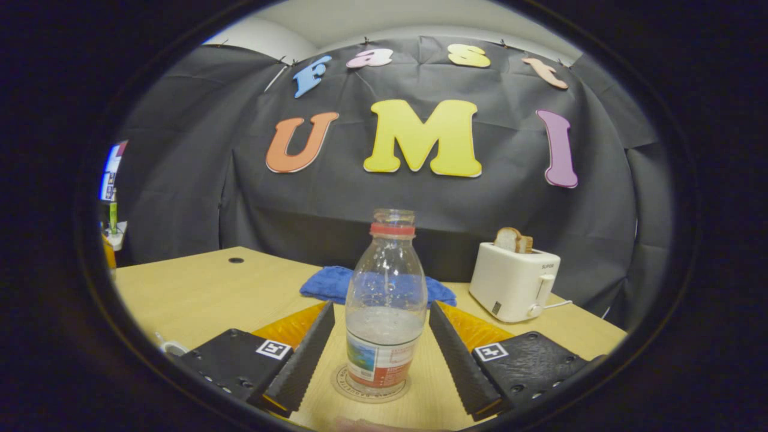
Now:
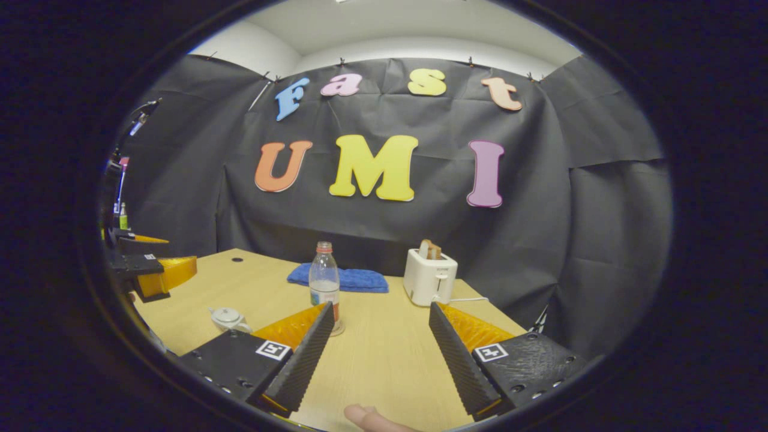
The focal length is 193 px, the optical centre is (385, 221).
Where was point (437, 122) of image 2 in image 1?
[491, 90]
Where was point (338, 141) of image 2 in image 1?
[374, 108]
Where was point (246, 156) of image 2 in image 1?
[257, 137]
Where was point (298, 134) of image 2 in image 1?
[321, 107]
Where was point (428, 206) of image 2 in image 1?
[501, 184]
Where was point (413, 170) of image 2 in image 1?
[476, 139]
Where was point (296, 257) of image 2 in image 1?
[316, 257]
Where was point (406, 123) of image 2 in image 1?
[456, 90]
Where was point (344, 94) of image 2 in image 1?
[375, 64]
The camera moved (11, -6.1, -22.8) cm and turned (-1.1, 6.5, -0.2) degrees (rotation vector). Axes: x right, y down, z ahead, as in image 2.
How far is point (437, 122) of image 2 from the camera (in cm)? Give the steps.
Match in image 1: (491, 90)
Lens distortion: too large to triangulate
Depth ≈ 72.6 cm
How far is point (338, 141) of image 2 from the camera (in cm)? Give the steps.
Match in image 1: (374, 108)
Lens distortion: too large to triangulate
Depth ≈ 79.7 cm
